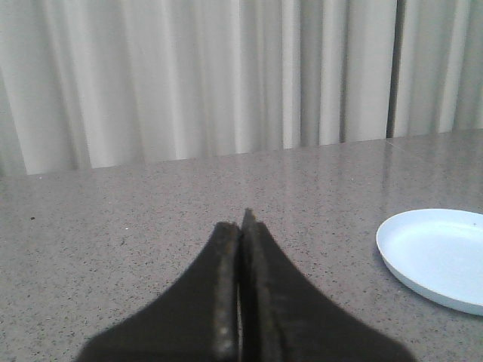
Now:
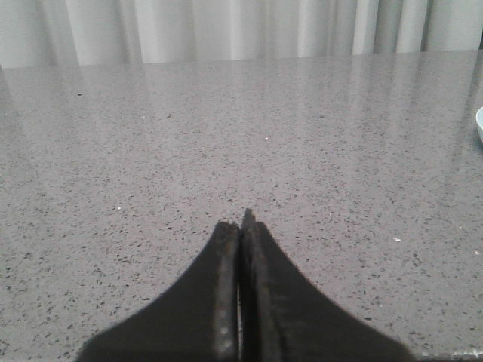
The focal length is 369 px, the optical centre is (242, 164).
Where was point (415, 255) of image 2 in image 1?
out of view
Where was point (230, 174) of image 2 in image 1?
hidden
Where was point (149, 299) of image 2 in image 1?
out of view
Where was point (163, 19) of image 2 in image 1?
[110, 127]
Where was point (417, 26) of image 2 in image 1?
[334, 124]
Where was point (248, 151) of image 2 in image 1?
hidden
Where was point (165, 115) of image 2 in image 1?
[118, 240]
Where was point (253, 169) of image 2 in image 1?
hidden
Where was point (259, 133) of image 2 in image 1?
hidden
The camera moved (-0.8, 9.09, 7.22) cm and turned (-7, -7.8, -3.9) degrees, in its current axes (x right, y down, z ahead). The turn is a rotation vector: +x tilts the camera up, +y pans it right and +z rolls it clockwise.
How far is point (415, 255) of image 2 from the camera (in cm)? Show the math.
Same point in image 1: out of view, so can't triangulate
Depth by eye ≈ 21.5 cm
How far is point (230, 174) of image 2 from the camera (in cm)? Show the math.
Same point in image 1: hidden, so can't triangulate
Depth by eye ≈ 31.0 cm
